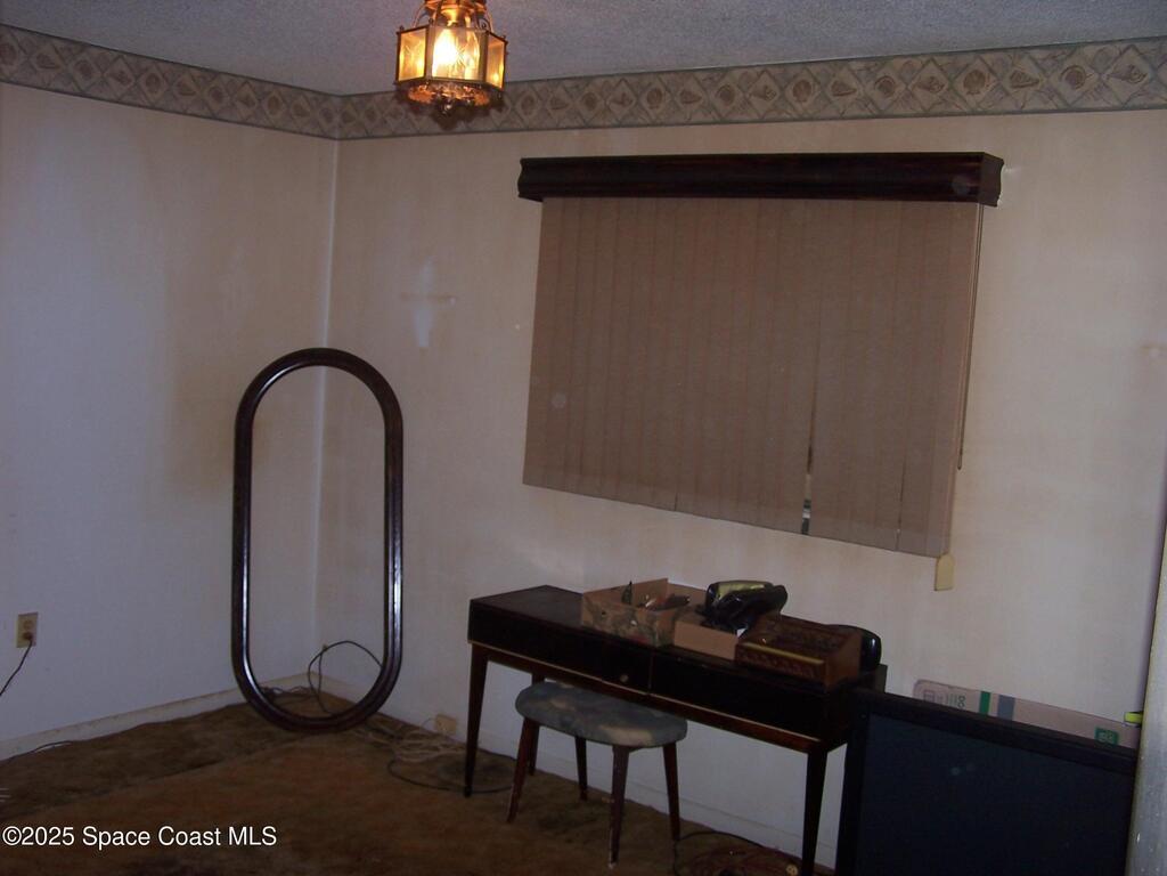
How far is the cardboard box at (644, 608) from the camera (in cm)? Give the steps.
Opposite edges: (582, 594), (681, 617)
Real size ≈ 32.1 cm
Size in the image = sqrt((681 - 582)^2 + (617 - 594)^2) = 102 px
Focal length ≈ 1280 px
Distance from the camera = focal length * real size / size in the image = 1280 * 32.1 / 102 = 402.8 cm
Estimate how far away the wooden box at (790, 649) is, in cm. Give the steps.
Opposite edges: (738, 639), (860, 662)
Real size ≈ 36.0 cm
Size in the image = sqrt((860 - 738)^2 + (662 - 639)^2) = 124 px
Distance from the camera = focal length * real size / size in the image = 1280 * 36.0 / 124 = 371.6 cm
